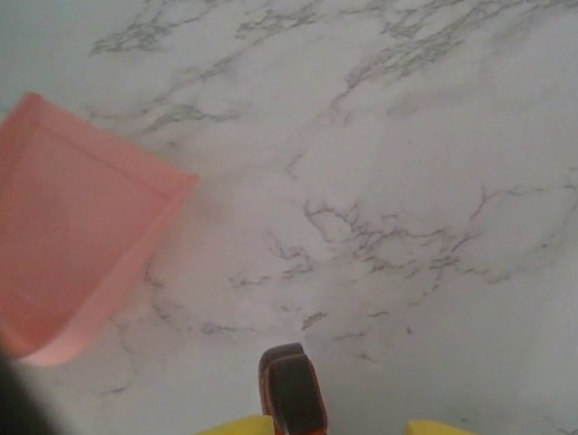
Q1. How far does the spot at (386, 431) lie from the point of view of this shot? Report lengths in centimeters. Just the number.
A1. 24.7

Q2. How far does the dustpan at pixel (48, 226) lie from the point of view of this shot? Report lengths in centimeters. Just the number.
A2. 35.7

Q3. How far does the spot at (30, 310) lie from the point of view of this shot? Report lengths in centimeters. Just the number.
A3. 34.4

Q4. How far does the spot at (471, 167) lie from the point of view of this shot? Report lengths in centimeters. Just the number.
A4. 27.2

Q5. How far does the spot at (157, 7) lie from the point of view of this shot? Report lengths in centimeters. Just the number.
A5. 39.7

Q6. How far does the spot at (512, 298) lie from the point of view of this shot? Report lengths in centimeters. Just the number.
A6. 24.5

